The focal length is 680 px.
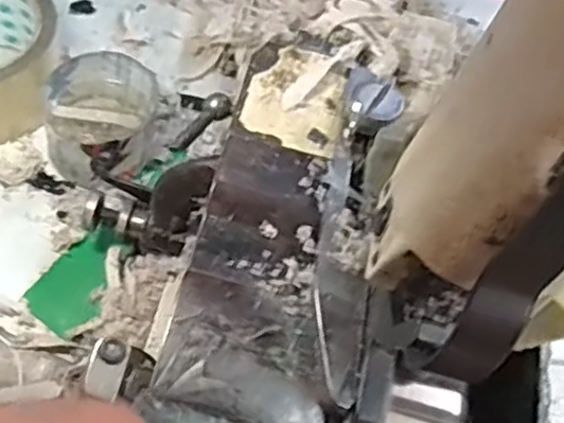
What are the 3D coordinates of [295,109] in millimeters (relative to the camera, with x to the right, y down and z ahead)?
(3, -43, 303)

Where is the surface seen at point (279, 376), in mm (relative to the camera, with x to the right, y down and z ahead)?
(-2, 57, 240)

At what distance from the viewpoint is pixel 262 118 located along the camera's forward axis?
0.296 m

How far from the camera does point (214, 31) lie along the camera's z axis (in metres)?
0.475

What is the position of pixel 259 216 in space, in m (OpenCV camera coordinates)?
(-0.011, 0.002, 0.273)

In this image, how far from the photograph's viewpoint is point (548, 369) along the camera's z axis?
0.874ft

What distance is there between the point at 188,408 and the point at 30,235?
0.689 feet

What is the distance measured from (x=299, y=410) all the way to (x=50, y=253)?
0.214 m

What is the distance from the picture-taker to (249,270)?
264mm

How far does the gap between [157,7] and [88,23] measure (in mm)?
53

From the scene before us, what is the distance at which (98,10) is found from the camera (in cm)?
49.4

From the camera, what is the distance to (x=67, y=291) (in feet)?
1.250

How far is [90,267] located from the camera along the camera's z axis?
15.37 inches

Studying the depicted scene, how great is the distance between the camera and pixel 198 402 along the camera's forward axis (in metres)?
0.230

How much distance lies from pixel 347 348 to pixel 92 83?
266 millimetres

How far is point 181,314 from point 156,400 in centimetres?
3.2

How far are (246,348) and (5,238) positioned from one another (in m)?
0.216

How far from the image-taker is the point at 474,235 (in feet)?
0.545
